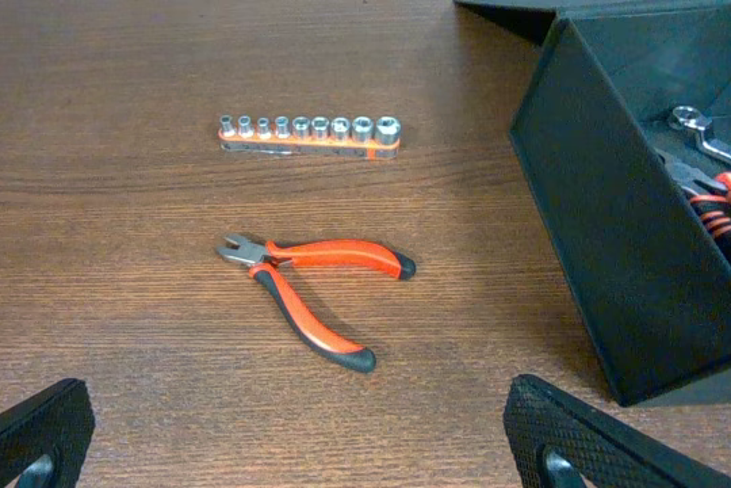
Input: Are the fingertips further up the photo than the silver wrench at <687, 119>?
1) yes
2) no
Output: 2) no
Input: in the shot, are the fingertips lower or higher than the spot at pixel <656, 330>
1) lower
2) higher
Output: 1) lower
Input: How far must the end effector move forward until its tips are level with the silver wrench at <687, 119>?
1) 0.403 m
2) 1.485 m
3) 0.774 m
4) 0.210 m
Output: 4) 0.210 m
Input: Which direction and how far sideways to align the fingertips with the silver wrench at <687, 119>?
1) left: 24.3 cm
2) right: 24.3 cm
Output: 2) right: 24.3 cm
